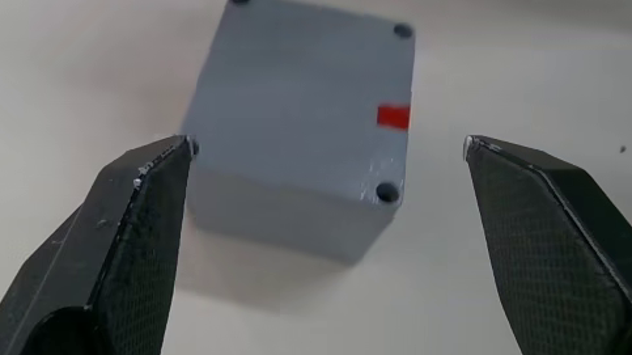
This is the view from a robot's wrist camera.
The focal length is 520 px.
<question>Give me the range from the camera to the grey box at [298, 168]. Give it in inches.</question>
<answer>6.2 inches, roughly.</answer>
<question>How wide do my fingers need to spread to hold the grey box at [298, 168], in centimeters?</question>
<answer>About 7.0 centimeters across.</answer>
